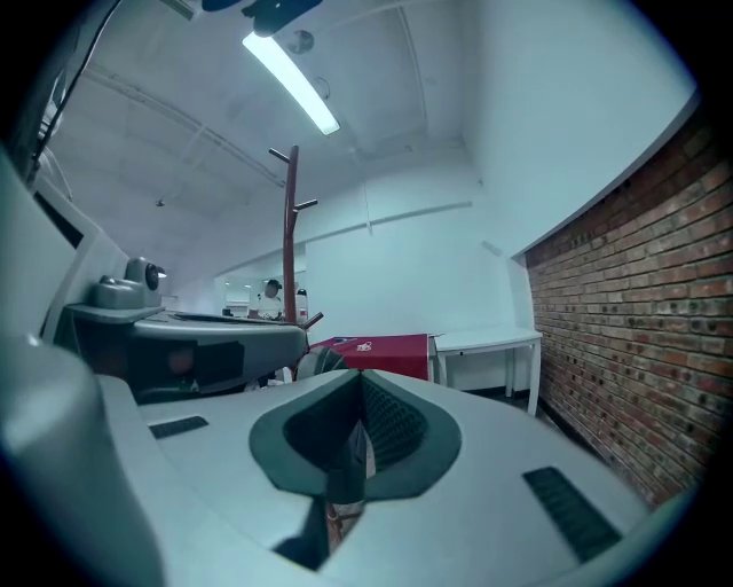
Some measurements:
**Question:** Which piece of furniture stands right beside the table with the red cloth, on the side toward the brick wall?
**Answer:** A white table

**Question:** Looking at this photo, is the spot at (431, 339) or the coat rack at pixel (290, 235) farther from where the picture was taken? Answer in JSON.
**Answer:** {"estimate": "spot at (431, 339)"}

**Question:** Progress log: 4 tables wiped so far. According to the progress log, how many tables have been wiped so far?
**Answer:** 4 tables have been wiped so far.

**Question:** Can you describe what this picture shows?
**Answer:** A fisheye view over a grey gripper shows a white room with a brick wall, a white table, a table covered in red cloth, a brown pole with pegs, and a lit ceiling light.

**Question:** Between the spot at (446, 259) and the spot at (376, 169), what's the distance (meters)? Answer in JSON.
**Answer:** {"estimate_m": 1.53}

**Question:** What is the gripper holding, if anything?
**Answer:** Nothing

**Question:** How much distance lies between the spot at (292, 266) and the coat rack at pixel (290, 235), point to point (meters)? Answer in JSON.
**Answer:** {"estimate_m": 0.09}

